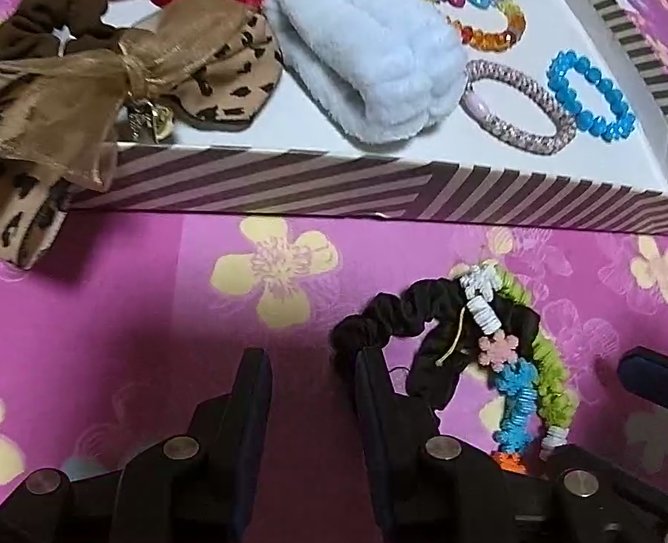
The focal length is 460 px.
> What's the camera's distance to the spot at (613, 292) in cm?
Roughly 17.3 centimetres.
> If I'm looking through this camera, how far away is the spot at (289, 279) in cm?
About 14.6 centimetres.
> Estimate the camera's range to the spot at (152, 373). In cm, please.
12.5 centimetres.
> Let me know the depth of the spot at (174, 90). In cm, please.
Estimated at 13.9 centimetres.
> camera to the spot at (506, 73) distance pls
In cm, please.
It's about 20.3 centimetres away.
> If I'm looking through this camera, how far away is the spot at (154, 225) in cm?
It's roughly 14.3 centimetres from the lens.
